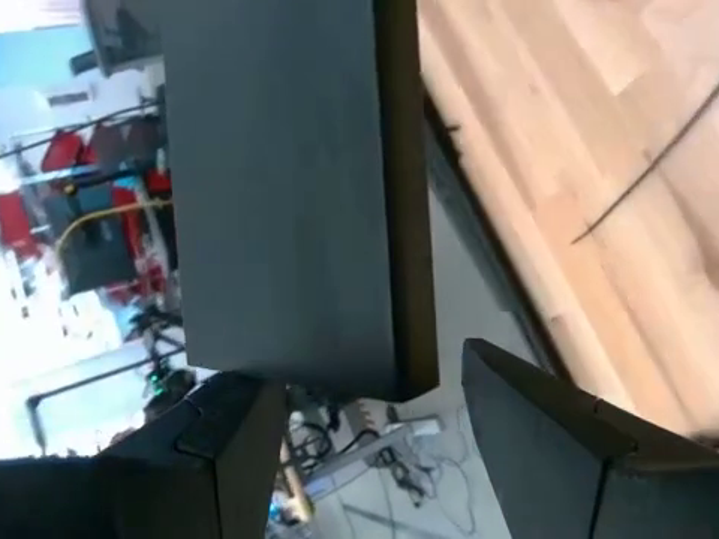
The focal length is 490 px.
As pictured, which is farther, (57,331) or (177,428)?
(57,331)

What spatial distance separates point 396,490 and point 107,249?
245.3 cm

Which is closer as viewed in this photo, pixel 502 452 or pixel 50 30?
pixel 502 452

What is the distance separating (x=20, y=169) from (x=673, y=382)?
3970mm

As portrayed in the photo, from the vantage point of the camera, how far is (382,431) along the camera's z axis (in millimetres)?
3219

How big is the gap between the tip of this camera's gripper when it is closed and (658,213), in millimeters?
352

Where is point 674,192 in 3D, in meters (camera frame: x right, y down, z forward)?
(0.231, -0.057, 0.361)

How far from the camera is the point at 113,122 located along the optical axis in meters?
3.585

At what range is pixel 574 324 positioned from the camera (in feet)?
1.567

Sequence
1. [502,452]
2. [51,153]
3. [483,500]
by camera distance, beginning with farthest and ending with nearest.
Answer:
[51,153] → [483,500] → [502,452]

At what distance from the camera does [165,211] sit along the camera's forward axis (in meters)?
2.803

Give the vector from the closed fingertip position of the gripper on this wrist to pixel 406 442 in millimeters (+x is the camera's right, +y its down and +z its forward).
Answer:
(282, 1047, 2877)

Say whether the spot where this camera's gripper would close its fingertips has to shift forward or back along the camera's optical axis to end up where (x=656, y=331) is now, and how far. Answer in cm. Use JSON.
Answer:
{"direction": "forward", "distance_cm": 29.5}

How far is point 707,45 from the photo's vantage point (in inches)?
12.49

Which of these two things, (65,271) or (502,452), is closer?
(502,452)

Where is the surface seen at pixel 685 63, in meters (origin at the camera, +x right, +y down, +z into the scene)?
(0.219, -0.138, 0.331)

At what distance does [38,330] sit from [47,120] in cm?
160.0

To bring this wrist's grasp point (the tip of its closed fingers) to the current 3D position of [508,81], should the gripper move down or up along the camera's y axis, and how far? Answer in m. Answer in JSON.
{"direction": "up", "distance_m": 0.198}

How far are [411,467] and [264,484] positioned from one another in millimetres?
3236

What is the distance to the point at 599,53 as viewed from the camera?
0.379m

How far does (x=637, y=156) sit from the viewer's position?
0.377m

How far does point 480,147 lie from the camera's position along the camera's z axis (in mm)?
522

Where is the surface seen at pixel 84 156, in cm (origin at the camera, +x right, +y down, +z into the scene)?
(-201.2, -82.7, 346.8)

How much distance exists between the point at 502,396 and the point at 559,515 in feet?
0.068

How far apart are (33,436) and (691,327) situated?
10.859 ft

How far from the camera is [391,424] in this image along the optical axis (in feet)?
10.241

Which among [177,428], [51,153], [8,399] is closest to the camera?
[177,428]
